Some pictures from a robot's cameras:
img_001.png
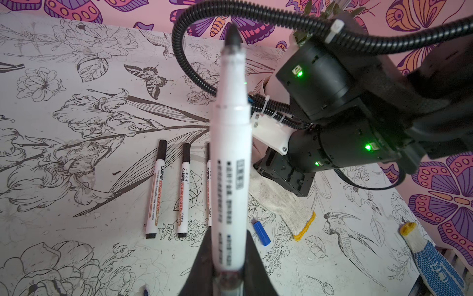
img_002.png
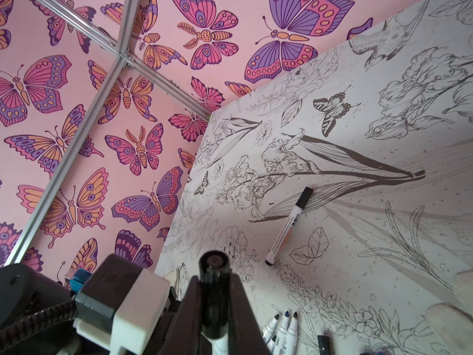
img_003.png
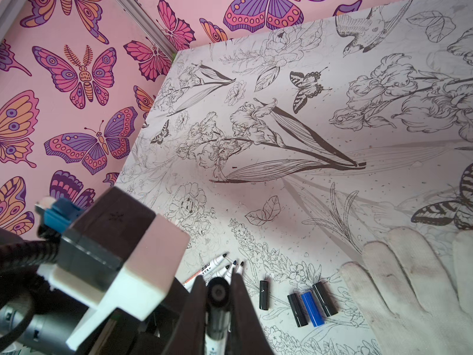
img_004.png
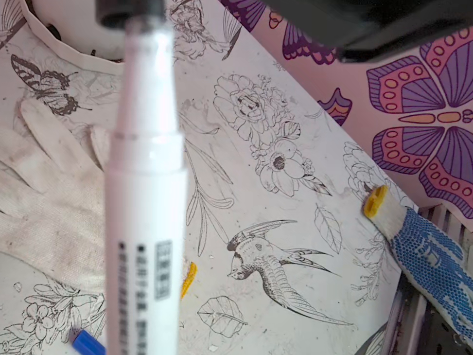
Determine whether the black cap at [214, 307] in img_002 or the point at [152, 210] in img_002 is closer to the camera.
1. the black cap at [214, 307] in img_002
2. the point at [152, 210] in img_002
1

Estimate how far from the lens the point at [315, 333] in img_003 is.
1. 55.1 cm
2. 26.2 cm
2

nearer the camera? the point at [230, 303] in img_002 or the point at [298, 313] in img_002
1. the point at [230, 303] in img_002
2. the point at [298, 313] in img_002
1

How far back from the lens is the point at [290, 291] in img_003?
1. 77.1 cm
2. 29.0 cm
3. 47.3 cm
2

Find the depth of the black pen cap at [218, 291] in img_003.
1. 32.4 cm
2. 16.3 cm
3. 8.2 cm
3

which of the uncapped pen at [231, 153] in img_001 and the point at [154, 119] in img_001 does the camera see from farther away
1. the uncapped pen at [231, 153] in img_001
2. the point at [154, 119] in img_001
2

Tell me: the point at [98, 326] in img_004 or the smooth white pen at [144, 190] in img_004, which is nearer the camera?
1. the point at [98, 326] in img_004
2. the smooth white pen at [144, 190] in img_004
2

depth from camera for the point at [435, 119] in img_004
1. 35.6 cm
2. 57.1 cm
2

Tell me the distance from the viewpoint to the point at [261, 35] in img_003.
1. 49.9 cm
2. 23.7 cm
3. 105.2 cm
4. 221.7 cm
1

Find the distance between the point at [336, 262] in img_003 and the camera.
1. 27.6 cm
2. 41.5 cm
1

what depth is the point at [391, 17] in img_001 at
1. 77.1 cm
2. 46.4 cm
2

